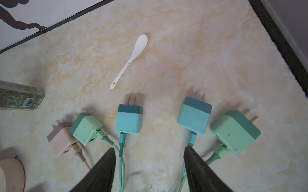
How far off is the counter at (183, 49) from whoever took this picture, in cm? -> 21.6 centimetres.
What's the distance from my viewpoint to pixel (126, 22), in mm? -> 257 millimetres.
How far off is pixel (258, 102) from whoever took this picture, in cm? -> 17.4 centimetres.
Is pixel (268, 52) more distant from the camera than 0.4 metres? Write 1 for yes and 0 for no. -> 0
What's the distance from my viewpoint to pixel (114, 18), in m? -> 0.267 metres.
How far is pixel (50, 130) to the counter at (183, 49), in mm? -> 334 millimetres.
